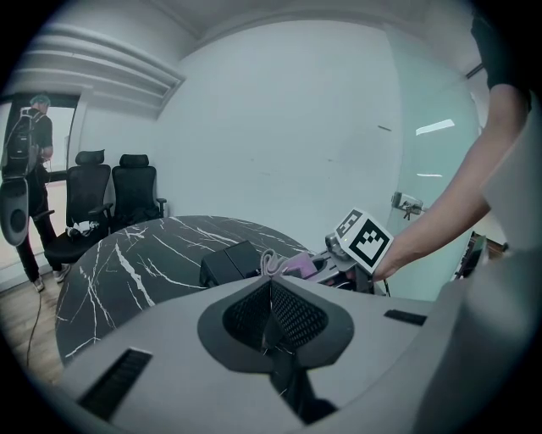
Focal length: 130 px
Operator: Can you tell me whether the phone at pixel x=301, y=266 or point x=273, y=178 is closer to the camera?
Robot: phone at pixel x=301, y=266
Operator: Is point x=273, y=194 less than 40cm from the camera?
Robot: no
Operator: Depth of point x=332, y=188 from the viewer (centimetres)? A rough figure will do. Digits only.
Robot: 66
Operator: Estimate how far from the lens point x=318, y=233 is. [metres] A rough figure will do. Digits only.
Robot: 0.73
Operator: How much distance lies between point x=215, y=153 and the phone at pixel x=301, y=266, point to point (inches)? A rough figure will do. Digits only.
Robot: 39
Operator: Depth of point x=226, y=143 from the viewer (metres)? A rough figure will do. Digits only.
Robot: 0.83
